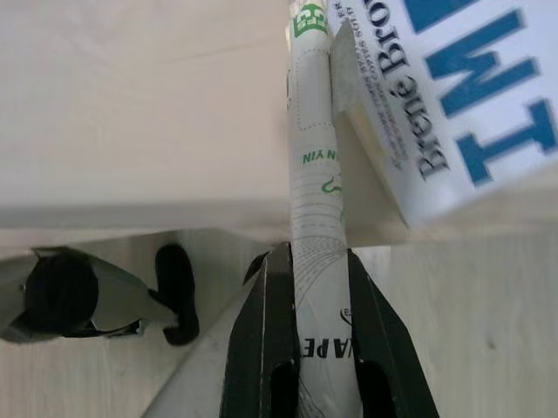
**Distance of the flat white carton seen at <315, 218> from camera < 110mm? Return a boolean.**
True

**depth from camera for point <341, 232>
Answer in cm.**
Approximately 8.0cm.

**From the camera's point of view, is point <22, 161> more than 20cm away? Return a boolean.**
True

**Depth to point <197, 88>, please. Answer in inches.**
Approximately 9.6in.

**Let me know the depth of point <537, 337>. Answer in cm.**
Approximately 63.0cm.

